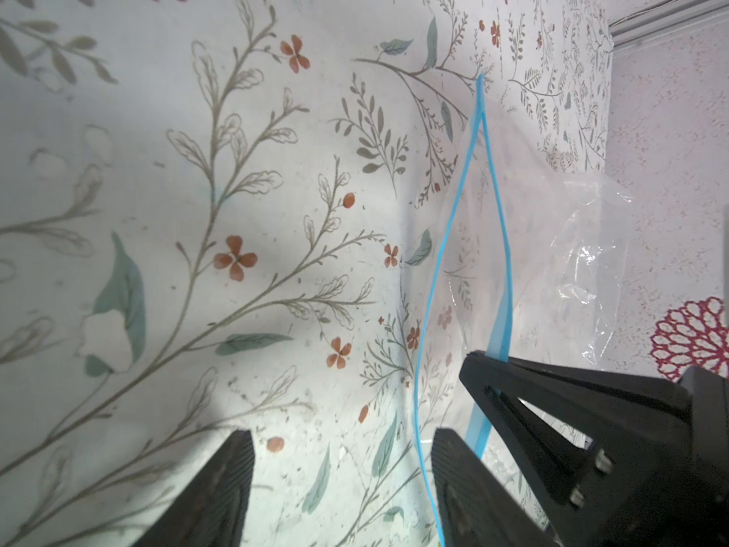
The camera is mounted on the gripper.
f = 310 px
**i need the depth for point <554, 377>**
about 5.8 inches

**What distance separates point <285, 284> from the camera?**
about 4.6 inches

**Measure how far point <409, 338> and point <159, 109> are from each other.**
about 5.9 inches

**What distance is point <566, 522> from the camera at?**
about 5.2 inches

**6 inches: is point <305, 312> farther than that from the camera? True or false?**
false

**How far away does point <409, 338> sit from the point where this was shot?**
about 7.0 inches

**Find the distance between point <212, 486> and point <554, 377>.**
about 5.7 inches

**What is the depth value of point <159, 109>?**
about 3.2 inches

